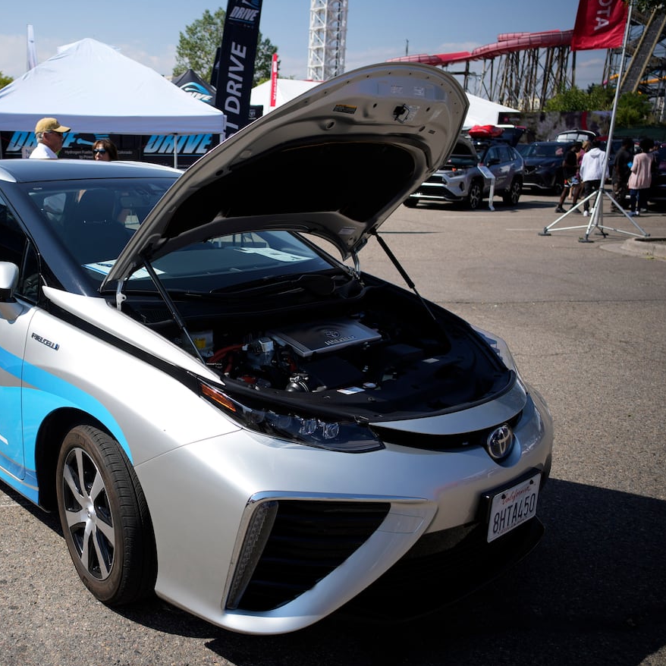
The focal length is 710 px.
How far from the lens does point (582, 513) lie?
140 inches

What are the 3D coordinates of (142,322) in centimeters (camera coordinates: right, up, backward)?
(-74, 4, -275)

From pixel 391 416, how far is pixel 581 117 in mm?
44228

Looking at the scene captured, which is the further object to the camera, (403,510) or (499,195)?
(499,195)

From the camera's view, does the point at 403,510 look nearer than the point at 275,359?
Yes

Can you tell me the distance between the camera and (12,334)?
2891 mm

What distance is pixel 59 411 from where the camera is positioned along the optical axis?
2656 millimetres

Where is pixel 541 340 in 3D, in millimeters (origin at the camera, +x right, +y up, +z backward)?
(1903, -72, -6526)

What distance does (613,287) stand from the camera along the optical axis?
30.1ft

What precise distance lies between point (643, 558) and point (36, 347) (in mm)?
2731

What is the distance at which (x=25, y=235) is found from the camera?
9.97 ft

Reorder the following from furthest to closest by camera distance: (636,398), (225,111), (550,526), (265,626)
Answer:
(225,111), (636,398), (550,526), (265,626)

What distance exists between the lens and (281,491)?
2120 mm

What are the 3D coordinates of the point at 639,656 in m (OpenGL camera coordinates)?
(1.07, -1.13, -2.52)

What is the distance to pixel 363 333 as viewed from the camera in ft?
10.9

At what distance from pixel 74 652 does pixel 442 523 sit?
1322mm

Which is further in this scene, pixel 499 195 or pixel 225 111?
pixel 499 195

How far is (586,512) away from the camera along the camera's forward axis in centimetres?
356

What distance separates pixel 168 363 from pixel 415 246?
10144 millimetres

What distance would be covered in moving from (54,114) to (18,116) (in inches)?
21.2

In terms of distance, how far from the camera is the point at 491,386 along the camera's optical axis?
2920 mm

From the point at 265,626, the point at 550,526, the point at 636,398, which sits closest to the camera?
the point at 265,626

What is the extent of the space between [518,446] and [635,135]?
45.8m
